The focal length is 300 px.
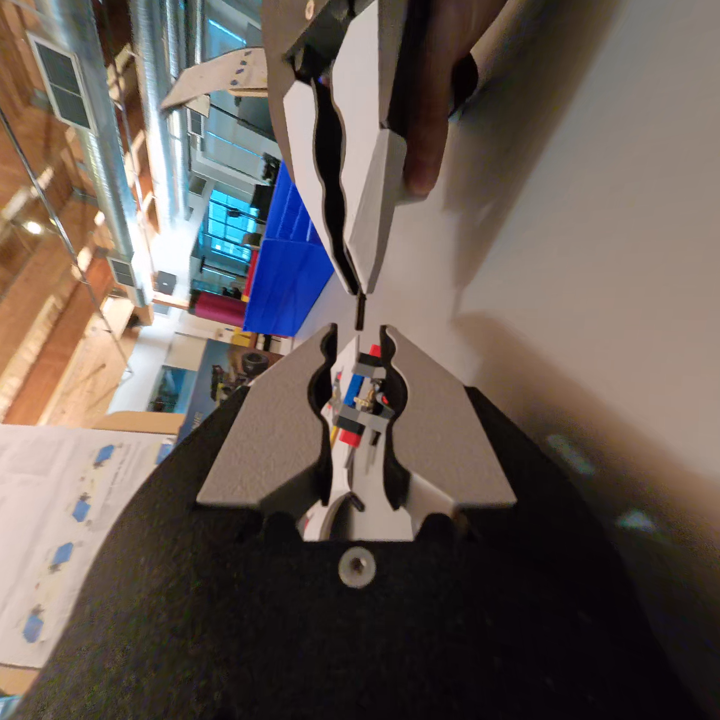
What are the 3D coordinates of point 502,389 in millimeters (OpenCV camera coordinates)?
(58, 12, 124)

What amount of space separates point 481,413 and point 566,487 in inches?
1.02

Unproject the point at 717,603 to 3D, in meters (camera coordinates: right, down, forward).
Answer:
(0.074, 0.050, 0.062)

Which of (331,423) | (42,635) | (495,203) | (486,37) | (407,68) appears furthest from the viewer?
(42,635)

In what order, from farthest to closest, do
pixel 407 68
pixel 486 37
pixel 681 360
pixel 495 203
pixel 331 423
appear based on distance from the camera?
pixel 331 423
pixel 486 37
pixel 495 203
pixel 407 68
pixel 681 360

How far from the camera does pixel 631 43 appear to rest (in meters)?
0.106

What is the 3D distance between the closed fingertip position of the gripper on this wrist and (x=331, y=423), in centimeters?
16.9

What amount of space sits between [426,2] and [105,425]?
0.623m

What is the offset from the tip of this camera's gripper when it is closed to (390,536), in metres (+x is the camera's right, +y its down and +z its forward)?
(0.017, 0.115, 0.019)

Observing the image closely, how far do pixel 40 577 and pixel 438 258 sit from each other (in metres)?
0.629

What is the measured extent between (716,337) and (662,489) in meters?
0.038

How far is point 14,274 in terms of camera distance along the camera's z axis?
3632 millimetres

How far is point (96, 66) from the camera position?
2.767 m

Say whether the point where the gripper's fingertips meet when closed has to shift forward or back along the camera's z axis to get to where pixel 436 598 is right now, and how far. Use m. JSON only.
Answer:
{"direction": "back", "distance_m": 0.106}

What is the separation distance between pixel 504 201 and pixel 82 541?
2.041 feet

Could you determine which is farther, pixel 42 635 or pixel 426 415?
pixel 42 635

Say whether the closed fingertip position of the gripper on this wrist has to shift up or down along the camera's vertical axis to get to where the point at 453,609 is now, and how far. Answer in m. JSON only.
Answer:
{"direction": "down", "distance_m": 0.052}

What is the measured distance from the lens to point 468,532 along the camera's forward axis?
6.1 cm

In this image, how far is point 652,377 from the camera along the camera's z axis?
8.0 cm

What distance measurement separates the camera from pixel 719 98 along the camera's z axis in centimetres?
8.0

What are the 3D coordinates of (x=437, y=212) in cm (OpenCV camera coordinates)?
(5.2, -9.9, 20.3)

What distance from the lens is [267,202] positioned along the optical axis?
12.259 ft

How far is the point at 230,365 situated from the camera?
41.4 centimetres

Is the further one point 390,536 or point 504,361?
point 390,536

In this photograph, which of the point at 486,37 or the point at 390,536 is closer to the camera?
the point at 390,536

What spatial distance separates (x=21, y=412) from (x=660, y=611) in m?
6.317

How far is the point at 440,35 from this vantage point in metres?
0.121
